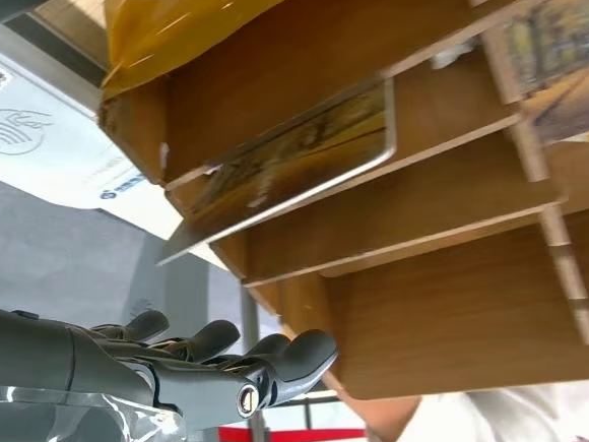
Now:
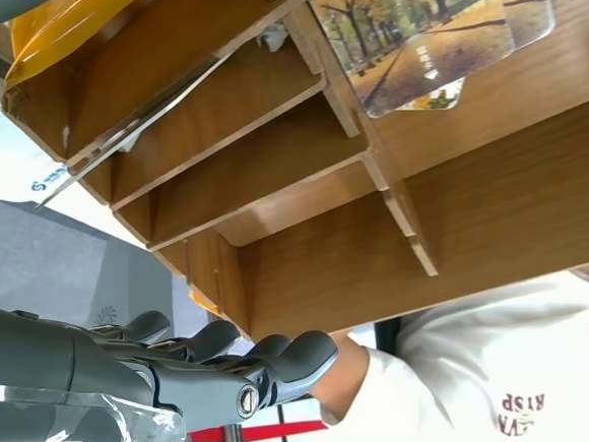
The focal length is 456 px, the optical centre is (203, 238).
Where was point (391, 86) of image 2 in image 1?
[564, 113]
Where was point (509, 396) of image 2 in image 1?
[580, 439]
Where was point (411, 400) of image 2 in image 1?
[469, 433]
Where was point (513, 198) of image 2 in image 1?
out of view
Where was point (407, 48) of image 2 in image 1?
out of view
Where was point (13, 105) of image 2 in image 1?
[112, 117]
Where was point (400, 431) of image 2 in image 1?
out of view
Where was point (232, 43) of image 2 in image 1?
[409, 60]
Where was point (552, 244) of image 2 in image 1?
out of view
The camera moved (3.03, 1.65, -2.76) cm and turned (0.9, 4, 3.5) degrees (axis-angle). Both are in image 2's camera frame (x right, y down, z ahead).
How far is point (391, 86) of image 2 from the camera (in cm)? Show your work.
Match in image 1: (564, 113)
Lens distortion: small
Without the rotation = (564, 113) rotated by (-0.9, -4, -3.5) degrees = (506, 107)
Parallax in x = 506 − 391 = 115 px
Pixels from centre = 506 − 203 = 303 px
Depth = (focal length × move right − pixels from centre × move ahead) ÷ parallax = (456 × 3.03 − 303 × (-2.76)) ÷ 115 = (1381.68 − (-836.28)) ÷ 115 = 2217.96 ÷ 115 = 19.3 cm
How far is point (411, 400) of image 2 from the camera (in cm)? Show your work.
Match in image 1: (469, 433)
Lens distortion: small
Without the rotation = (469, 433) rotated by (-0.9, -4, -3.5) degrees = (441, 419)
Parallax in x = 441 − 411 = 30 px
Pixels from centre = 441 − 203 = 238 px
Depth = (focal length × move right − pixels from centre × move ahead) ÷ parallax = (456 × 3.03 − 238 × (-2.76)) ÷ 30 = (1381.68 − (-656.88)) ÷ 30 = 2038.56 ÷ 30 = 68.0 cm
